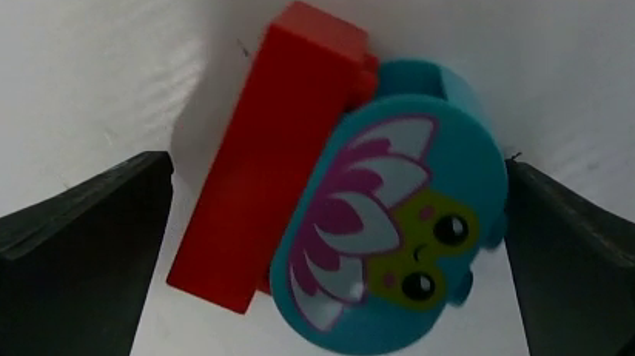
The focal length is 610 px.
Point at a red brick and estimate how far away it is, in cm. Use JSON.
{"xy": [272, 154], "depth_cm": 12.4}
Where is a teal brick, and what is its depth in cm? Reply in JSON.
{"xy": [395, 208], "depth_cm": 12.4}
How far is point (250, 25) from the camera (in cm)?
14.7
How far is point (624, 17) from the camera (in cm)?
14.0
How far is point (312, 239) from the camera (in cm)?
12.8
